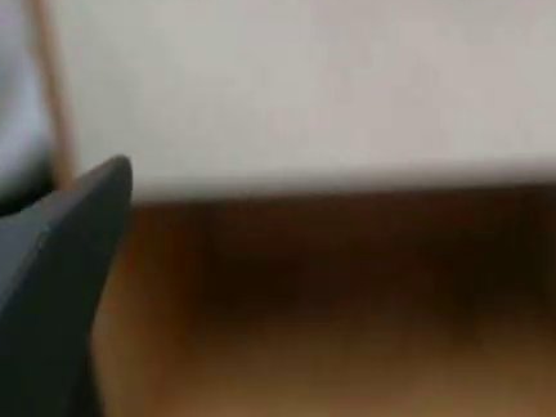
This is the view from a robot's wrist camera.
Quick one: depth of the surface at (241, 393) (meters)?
Maybe 0.585 m.
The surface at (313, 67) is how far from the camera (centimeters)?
37.8 cm.
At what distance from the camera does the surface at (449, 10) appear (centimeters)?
35.5 cm from the camera.
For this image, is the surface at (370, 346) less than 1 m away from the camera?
Yes.
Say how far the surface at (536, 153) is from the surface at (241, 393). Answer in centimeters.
approx 31.9 cm
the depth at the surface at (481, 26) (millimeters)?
Depth: 356 mm.
